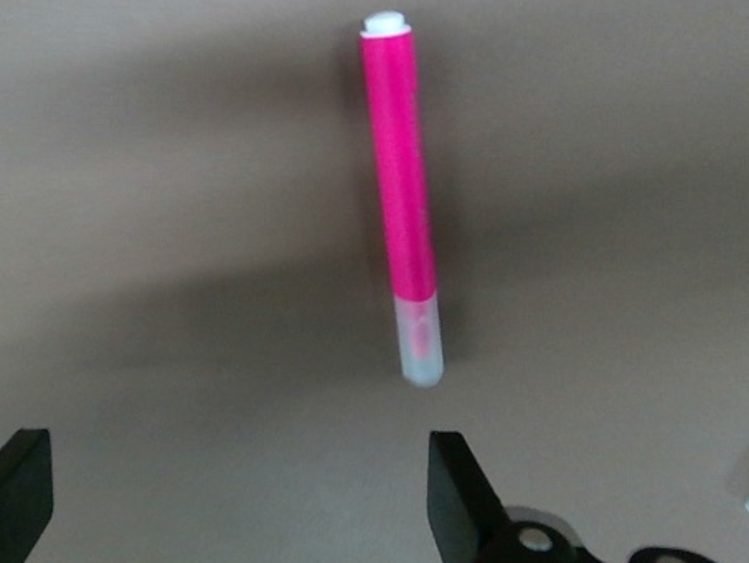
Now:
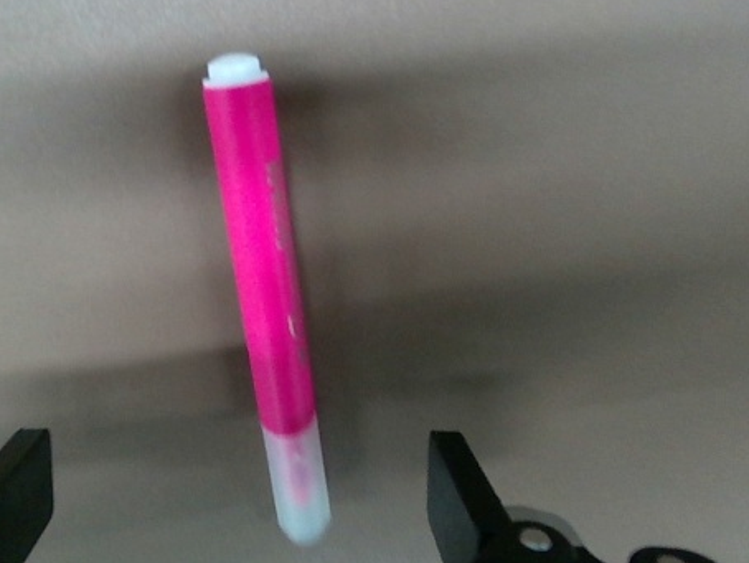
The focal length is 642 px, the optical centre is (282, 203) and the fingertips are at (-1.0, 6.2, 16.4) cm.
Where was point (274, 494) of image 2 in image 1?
[401, 349]
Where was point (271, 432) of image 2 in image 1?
[401, 298]
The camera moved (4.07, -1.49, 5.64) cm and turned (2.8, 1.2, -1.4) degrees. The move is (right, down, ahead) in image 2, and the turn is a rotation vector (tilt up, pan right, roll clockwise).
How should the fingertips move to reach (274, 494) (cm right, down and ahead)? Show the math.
In image 1: (401, 349)
Lens distortion: small
Corrected for the turn = (401, 349) rotated by (-2.8, -1.2, 1.4) degrees = (385, 385)
Parallax in x = 385 − 274 = 111 px
Pixels from centre = 385 − 282 = 103 px
Depth = (focal length × move right − pixels from centre × move ahead) / parallax = (642 × 4.07 − 103 × 5.64) / 111 = (2612.94 − 580.92) / 111 = 2032.02 / 111 = 18.3 cm
Right of the camera = (x − centre x) × depth / focal length = (274 − 282) × 18.3 / 642 = -0.2 cm
Down from the camera = (y − centre y) × depth / focal length = (494 − 203) × 18.3 / 642 = 8.3 cm
Offset = (right, down, depth) − fingertips = (-0.2, 8.3, 18.3) − (-1.0, 6.2, 16.4) = (0.8, 2.1, 1.9) cm
Would closing now pinch that exact spot? no
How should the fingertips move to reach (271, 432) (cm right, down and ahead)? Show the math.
In image 1: (401, 298)
Lens distortion: small
Corrected for the turn = (401, 298) rotated by (-2.8, -1.2, 1.4) degrees = (385, 333)
Parallax in x = 385 − 271 = 114 px
Pixels from centre = 385 − 282 = 103 px
Depth = (focal length × move right − pixels from centre × move ahead) / parallax = (642 × 4.07 − 103 × 5.64) / 114 = (2612.94 − 580.92) / 114 = 2032.02 / 114 = 17.8 cm
Right of the camera = (x − centre x) × depth / focal length = (271 − 282) × 17.8 / 642 = -0.3 cm
Down from the camera = (y − centre y) × depth / focal length = (432 − 203) × 17.8 / 642 = 6.3 cm
Offset = (right, down, depth) − fingertips = (-0.3, 6.3, 17.8) − (-1.0, 6.2, 16.4) = (0.7, 0.1, 1.4) cm
Would closing now pinch that exact spot? maybe
